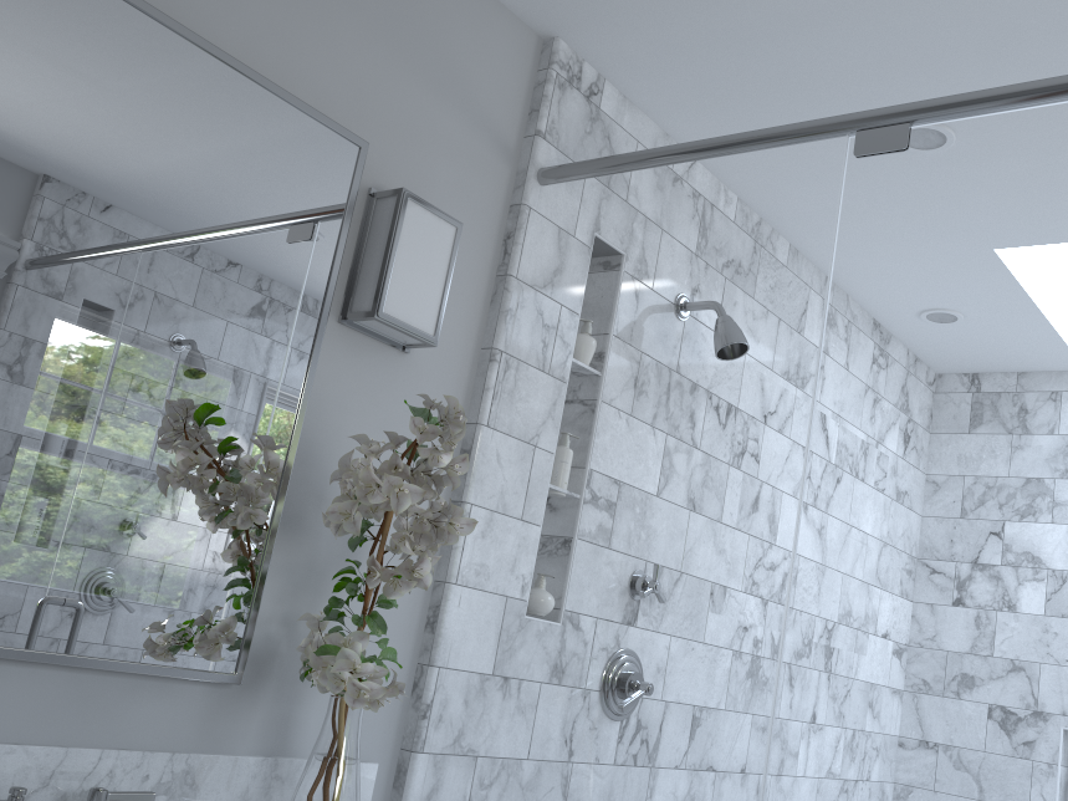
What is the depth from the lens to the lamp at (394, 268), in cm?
206.1
